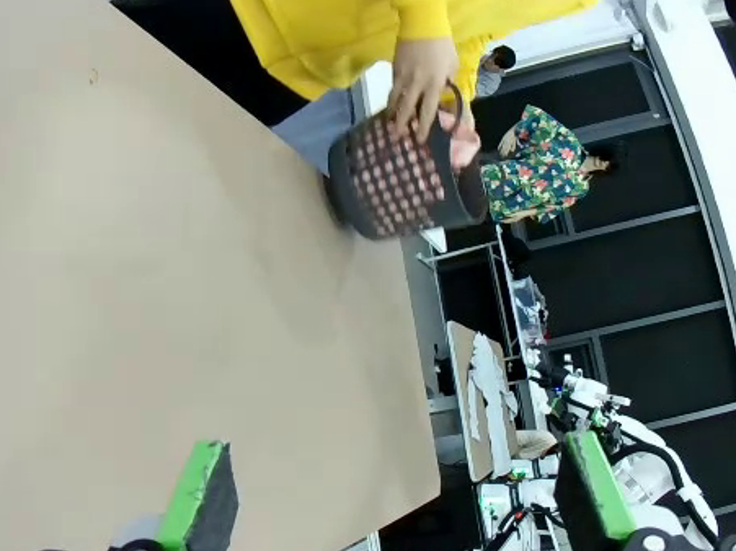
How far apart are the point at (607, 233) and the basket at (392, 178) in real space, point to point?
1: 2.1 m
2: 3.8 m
2
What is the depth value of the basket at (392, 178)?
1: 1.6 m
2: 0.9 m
2
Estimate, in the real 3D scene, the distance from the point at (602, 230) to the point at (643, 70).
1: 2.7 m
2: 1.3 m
2
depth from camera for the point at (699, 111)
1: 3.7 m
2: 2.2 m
1
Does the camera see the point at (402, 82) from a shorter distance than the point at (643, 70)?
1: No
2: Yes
2
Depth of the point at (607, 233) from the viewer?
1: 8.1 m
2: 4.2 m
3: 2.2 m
2
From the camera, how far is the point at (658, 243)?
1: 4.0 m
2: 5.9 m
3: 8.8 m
1
